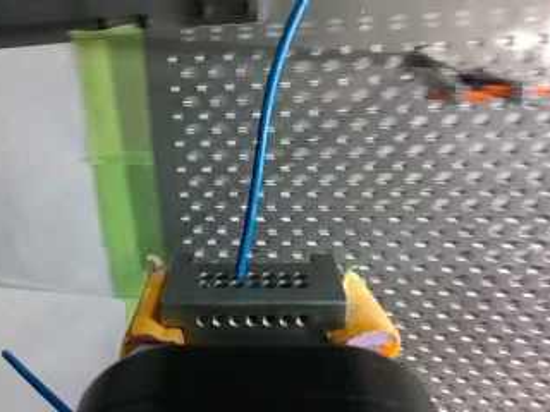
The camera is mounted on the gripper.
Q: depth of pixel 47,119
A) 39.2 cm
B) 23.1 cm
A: A
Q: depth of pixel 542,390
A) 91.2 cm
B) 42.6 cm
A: B
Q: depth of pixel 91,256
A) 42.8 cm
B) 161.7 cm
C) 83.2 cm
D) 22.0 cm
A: A
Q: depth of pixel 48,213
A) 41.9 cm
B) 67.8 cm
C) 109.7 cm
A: A
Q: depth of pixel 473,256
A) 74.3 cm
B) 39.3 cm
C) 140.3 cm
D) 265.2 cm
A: B
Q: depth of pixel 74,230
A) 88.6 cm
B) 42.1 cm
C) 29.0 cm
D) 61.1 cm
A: B
